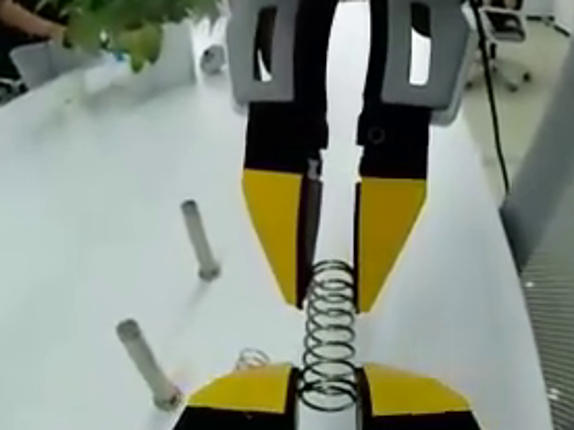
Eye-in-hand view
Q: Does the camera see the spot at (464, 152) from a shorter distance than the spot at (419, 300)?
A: Nope.
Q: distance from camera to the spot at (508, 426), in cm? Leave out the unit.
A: 17.2
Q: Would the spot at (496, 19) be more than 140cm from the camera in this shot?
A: Yep.
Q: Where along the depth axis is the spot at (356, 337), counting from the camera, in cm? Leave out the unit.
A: 24.2
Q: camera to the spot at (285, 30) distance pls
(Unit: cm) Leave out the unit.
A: 13.4
